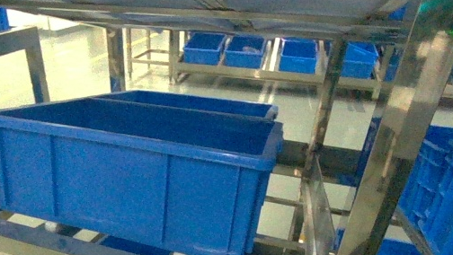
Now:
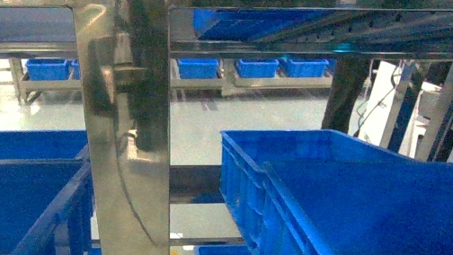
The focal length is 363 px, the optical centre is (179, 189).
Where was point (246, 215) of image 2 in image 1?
[413, 193]
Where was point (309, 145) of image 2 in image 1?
out of view
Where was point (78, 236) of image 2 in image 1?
hidden
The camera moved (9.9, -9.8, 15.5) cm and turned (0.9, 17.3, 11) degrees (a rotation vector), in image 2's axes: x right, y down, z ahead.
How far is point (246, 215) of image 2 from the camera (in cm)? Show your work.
Same point in image 1: (413, 193)
Lens distortion: small
Corrected for the turn = (413, 193) rotated by (-0.9, -17.3, -11) degrees = (278, 168)
Disparity in y = 168 - 215 = -47 px
Pixels from centre = 168 - 189 = -21 px
Depth = (focal length * move down - pixels from centre * move ahead) / disparity = (363 * (-9.8) - (-21) * 15.5) / (-47) = (-3557.4 - (-325.5)) / (-47) = -3231.9 / (-47) = 68.8 cm
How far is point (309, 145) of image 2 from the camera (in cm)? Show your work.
Same point in image 1: out of view, so can't triangulate
Depth by eye ≈ 100.8 cm
